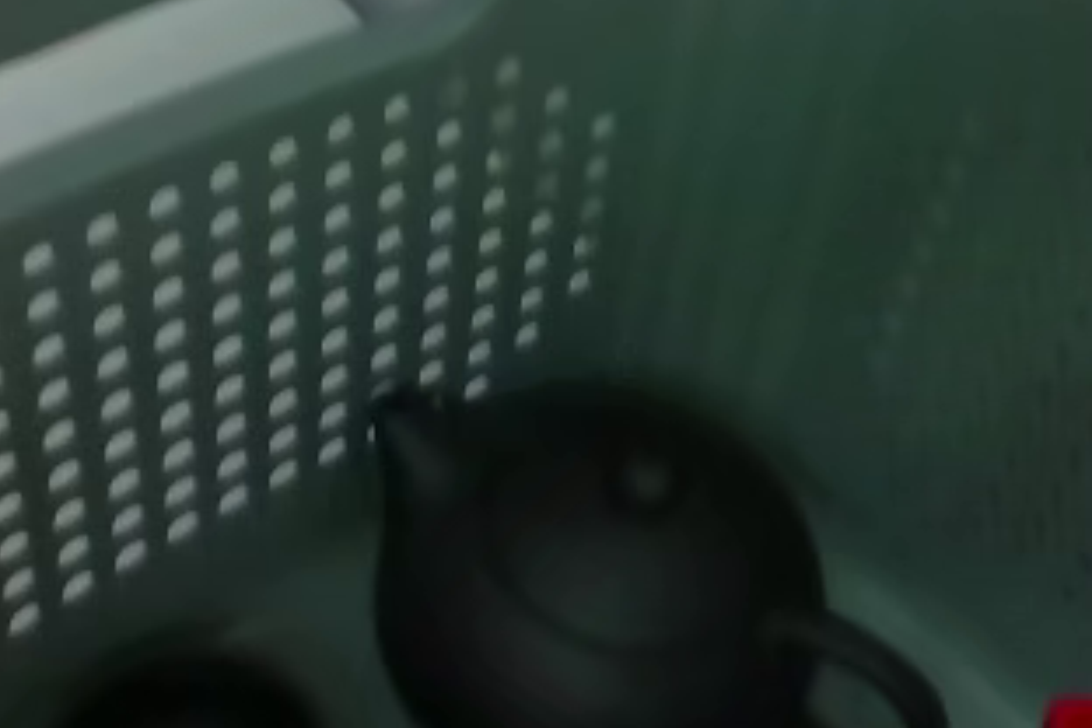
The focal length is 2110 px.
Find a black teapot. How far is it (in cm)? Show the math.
Position in the image: (603, 617)
Endpoints: (375, 612), (822, 582)
Size in pixels = sqrt((822 - 375)^2 + (612 - 582)^2) = 448 px
Real size: about 8.1 cm
Depth = focal length * real size / size in pixels = 2110 * 8.1 / 448 = 38.1 cm
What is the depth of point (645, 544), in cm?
36.2
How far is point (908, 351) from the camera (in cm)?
39.3
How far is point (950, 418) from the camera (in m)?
0.394
